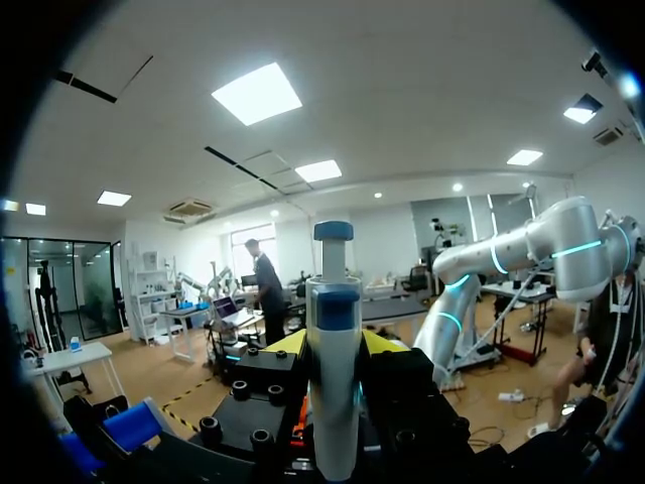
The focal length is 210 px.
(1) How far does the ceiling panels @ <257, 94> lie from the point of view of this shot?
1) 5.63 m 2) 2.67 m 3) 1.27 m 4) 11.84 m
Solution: 3)
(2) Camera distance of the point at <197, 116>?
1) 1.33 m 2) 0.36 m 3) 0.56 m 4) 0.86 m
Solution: 1)
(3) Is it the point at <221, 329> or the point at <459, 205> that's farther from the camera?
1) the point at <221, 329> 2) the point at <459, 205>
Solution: 2)
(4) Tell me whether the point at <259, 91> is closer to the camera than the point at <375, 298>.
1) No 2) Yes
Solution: 2)
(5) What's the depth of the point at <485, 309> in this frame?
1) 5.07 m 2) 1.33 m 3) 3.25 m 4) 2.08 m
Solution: 3)
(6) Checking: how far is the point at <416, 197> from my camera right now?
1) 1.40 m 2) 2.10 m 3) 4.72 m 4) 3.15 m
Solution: 3)
